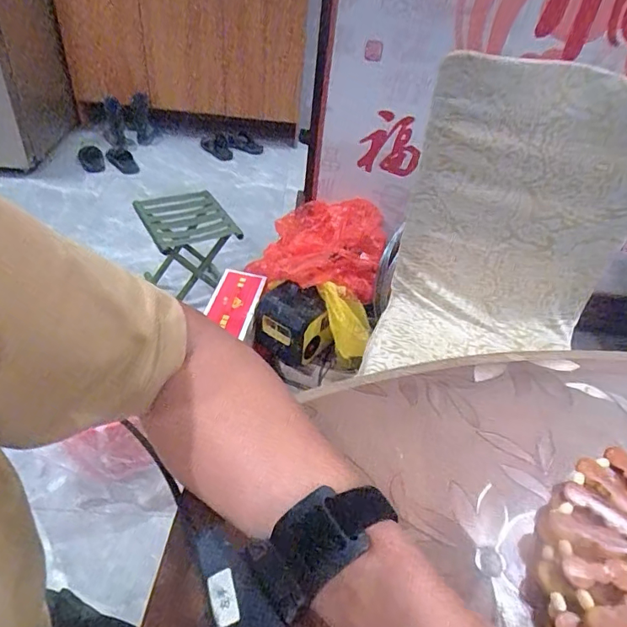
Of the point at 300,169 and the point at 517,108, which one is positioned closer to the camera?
the point at 517,108

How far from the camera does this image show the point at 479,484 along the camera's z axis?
32.6cm

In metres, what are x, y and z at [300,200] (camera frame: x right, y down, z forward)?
(-0.042, -0.366, 1.547)

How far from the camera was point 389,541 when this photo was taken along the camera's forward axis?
0.22 m

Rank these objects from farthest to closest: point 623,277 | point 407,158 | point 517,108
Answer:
point 623,277, point 407,158, point 517,108

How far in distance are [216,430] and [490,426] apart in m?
0.21

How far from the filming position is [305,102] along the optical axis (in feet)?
8.53

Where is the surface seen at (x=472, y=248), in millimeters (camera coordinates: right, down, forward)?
(320, -132, 968)

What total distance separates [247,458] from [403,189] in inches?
45.28

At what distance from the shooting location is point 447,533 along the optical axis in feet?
0.97

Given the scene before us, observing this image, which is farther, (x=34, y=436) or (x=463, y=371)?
(x=463, y=371)

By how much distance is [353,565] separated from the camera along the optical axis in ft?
0.72

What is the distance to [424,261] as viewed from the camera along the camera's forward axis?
1.01 metres

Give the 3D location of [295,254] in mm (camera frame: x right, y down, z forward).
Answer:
(-49, -158, 1293)

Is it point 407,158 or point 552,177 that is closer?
point 552,177

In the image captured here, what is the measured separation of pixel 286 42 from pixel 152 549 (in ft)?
8.02

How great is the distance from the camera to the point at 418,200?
951 mm

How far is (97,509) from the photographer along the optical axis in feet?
3.59

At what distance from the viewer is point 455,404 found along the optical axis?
0.38m

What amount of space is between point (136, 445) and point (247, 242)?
1.30 meters

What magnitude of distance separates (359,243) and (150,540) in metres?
0.92

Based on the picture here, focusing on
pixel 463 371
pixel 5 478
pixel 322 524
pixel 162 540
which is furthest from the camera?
pixel 162 540

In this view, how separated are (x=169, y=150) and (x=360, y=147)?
1657mm
